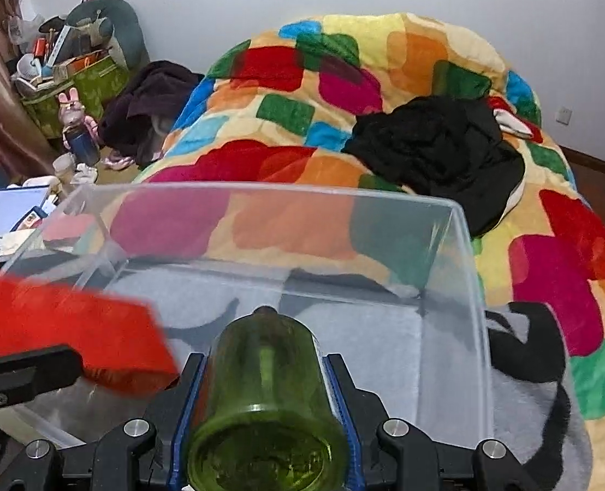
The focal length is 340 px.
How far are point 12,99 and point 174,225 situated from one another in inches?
74.56

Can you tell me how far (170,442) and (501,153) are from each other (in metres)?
0.605

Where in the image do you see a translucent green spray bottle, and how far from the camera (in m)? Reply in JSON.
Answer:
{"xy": [269, 421], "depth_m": 0.072}

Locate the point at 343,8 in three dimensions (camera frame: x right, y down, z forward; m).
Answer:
(0.219, -1.072, 1.241)

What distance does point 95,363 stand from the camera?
121 mm

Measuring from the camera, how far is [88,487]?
0.051 meters

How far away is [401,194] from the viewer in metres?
0.174

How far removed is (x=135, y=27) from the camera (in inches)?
51.26

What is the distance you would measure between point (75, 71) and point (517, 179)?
1730mm

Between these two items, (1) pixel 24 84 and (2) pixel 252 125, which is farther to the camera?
(1) pixel 24 84

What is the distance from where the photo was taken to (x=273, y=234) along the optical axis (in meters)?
0.203

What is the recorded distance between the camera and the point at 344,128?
0.630 metres

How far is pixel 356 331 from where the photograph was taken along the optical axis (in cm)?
19.6

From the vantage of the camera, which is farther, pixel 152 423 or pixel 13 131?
pixel 13 131

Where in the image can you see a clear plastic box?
(269, 190)

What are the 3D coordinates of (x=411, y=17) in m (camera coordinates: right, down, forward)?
(0.264, -0.524, 0.612)

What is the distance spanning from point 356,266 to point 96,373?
6.13 inches

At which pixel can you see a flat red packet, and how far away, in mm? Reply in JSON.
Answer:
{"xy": [51, 326], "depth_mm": 119}

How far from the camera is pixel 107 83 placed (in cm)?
132.0
